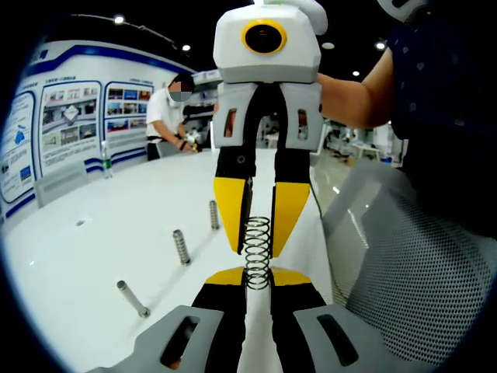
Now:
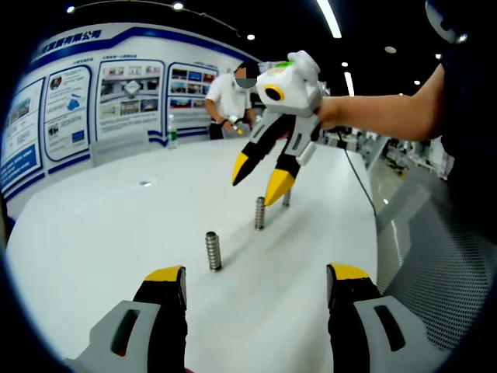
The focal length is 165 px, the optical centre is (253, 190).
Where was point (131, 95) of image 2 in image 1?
[70, 121]
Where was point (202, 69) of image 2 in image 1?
[137, 86]
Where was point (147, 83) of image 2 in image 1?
[85, 107]
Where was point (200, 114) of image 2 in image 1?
[137, 135]
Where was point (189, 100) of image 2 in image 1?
[125, 121]
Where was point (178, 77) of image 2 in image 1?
[114, 97]
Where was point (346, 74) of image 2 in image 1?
hidden
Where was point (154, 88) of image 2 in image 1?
[92, 111]
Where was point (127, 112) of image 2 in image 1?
[67, 141]
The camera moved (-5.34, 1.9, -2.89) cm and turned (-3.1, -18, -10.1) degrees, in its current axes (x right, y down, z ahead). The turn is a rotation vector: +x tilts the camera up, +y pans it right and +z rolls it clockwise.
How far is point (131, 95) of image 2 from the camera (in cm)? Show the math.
Same point in image 1: (70, 121)
Lens distortion: too large to triangulate
Estimated depth ≈ 132.9 cm
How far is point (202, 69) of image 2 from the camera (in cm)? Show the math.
Same point in image 1: (137, 86)
Lens distortion: too large to triangulate
Estimated depth ≈ 198.2 cm
